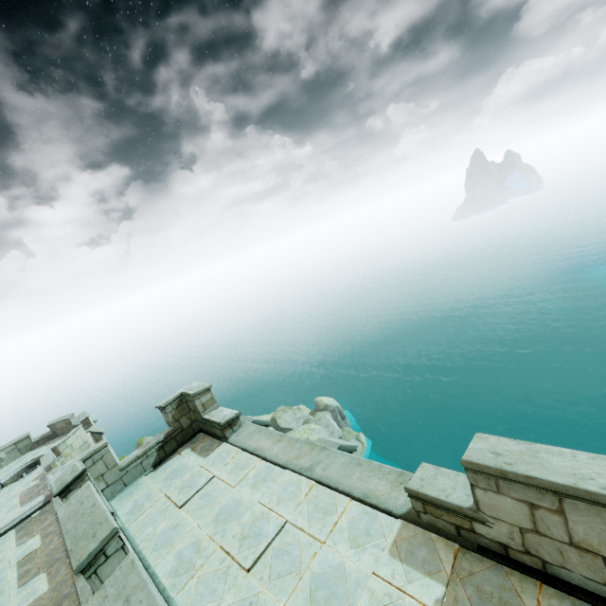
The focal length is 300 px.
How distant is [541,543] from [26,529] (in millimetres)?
23981

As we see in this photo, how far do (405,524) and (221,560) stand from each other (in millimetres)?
3090

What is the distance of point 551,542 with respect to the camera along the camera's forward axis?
3182mm

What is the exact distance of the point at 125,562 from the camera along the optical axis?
12.8 ft

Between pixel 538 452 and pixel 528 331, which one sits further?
pixel 528 331

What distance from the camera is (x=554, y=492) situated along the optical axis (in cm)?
296

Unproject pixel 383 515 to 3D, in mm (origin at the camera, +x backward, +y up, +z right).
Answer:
(-4750, -3332, 1254)

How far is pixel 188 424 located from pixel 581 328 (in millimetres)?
65575

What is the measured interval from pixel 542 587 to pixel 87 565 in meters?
5.84

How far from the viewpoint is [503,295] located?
72.6m

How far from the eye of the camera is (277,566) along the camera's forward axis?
15.1 ft

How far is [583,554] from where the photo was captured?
3.01 m

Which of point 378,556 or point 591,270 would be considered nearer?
point 378,556

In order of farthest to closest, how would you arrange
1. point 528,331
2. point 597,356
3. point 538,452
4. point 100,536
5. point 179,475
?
1. point 528,331
2. point 597,356
3. point 179,475
4. point 100,536
5. point 538,452

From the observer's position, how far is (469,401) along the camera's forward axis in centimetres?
4731

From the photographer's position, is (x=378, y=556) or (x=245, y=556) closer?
(x=378, y=556)

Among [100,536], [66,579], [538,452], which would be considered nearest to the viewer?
[538,452]

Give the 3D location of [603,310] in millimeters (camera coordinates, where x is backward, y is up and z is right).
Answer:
(-52125, -1222, 51718)

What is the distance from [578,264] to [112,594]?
10598 centimetres

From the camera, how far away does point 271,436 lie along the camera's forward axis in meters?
7.70

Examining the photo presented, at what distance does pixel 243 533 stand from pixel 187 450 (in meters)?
4.01

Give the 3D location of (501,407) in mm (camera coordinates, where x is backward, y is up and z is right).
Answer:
(-47562, -16424, 31139)

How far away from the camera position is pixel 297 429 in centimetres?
3053
